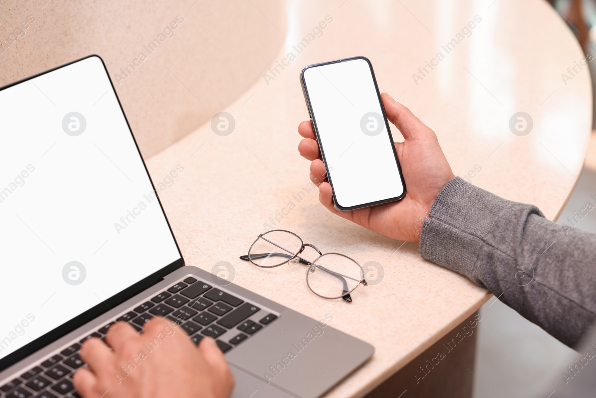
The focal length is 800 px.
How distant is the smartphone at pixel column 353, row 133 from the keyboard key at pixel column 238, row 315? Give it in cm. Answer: approx 23.3 centimetres
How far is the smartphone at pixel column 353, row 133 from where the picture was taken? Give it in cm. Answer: About 81.4 centimetres from the camera.
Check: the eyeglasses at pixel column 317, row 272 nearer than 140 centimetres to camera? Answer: Yes
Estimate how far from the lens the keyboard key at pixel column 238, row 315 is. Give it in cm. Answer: I'd estimate 69.1 centimetres.
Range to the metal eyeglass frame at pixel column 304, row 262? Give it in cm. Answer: Roughly 77.2 centimetres from the viewpoint.
